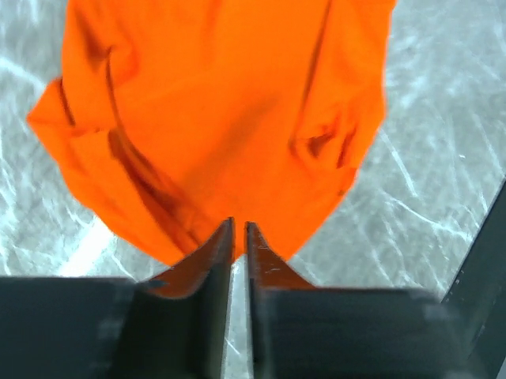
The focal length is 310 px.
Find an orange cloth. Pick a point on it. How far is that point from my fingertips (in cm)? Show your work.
Where the fingertips would meet: at (239, 228), depth ≈ 14.9 cm
Orange cloth: at (190, 114), depth ≈ 25.9 cm
Forward = object depth − fingertip depth = 25.9 − 14.9 = 11.0 cm
Right of the fingertips ≈ -4.5 cm
Down from the fingertips ≈ -8.2 cm
Straight-line distance = √(forward² + right² + down²) = √(11.0² + (-4.5)² + (-8.2)²) = 14.4 cm
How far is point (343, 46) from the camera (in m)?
0.29
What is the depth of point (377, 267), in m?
0.33
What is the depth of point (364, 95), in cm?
30.3
